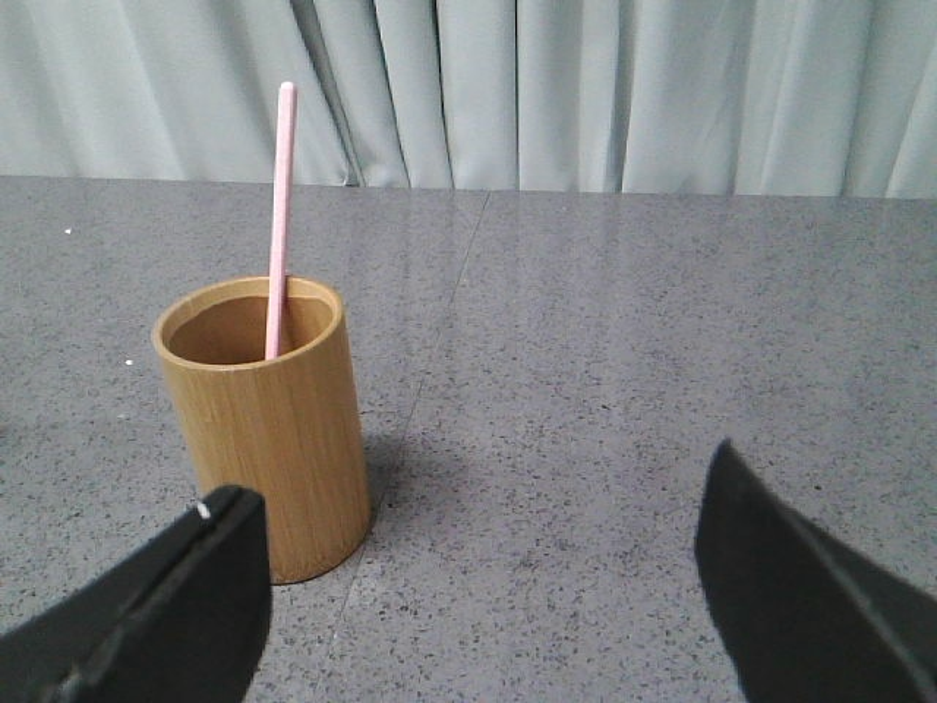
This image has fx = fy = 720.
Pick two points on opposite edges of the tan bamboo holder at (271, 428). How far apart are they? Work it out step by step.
Real size ≈ 15.0 cm
Opposite edges: (234, 280), (326, 570)
Apparent size = √((326 - 234)² + (570 - 280)²) = 304 px
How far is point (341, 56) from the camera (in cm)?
72.1
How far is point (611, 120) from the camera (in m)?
0.727
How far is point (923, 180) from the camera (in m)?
0.702
